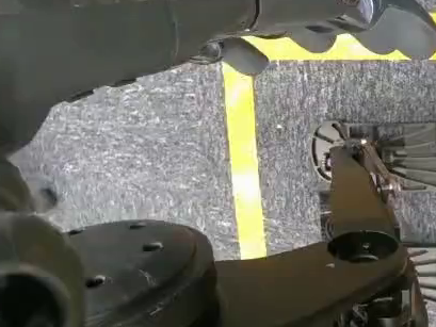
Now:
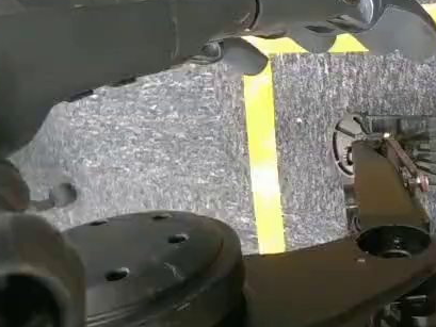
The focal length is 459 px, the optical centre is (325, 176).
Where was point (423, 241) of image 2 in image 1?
[391, 246]
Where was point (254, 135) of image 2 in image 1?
[235, 141]
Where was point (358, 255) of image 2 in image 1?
[328, 259]
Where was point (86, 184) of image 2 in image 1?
[67, 189]
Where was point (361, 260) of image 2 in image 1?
[331, 264]
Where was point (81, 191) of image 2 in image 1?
[62, 196]
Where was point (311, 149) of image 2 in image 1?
[291, 155]
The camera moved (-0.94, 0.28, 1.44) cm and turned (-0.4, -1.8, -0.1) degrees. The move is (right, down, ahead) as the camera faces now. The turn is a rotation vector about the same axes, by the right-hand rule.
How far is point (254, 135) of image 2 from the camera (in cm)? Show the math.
In image 1: (235, 141)
Lens distortion: small
With the camera's turn undone = (235, 141) rotated by (0.4, 1.8, 0.1) degrees = (250, 138)
Shift in x = 250 - 254 = -4 px, too small to triangulate
Depth ≈ 77.5 cm
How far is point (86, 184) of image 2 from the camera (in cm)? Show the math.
In image 1: (67, 189)
Lens distortion: small
With the camera's turn undone = (67, 189) rotated by (0.4, 1.8, 0.1) degrees = (86, 185)
Shift in y = 185 - 184 = 1 px, too small to triangulate
Depth ≈ 104.4 cm
